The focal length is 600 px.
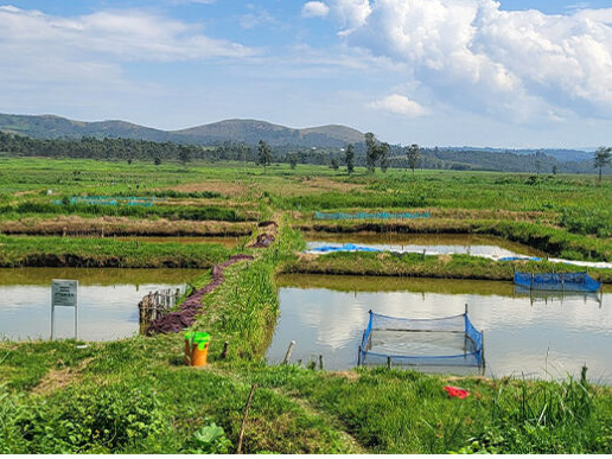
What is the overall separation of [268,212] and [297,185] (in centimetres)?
3196

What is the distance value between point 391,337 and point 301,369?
15.3 feet

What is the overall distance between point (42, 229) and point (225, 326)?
70.4 ft

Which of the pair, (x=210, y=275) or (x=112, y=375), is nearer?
(x=112, y=375)

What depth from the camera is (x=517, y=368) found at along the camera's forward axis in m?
13.4

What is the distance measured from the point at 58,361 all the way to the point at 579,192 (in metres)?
57.4

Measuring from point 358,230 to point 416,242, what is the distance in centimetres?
423

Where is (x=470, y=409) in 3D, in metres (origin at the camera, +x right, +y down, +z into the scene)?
(2.42, 2.66, 8.71)

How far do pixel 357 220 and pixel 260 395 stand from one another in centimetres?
2851

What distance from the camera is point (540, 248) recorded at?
3077cm

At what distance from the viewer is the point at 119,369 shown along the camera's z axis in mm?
11137

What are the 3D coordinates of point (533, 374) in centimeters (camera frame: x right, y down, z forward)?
(489, 312, 1269)

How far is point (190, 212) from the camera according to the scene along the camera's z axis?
37.3 meters

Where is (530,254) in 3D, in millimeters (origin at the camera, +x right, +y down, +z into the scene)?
(11168, 1238, 29258)

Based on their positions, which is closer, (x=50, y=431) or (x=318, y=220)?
(x=50, y=431)

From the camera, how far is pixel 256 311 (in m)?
15.9

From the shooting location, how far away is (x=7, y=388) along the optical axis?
395 inches

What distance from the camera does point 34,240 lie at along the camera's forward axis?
27.0m

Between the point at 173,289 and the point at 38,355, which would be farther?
the point at 173,289

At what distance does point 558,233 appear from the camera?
30.6 metres

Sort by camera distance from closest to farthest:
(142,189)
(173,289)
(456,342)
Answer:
1. (456,342)
2. (173,289)
3. (142,189)

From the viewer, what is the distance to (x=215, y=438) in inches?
247

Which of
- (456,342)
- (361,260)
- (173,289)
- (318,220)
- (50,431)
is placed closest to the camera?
(50,431)
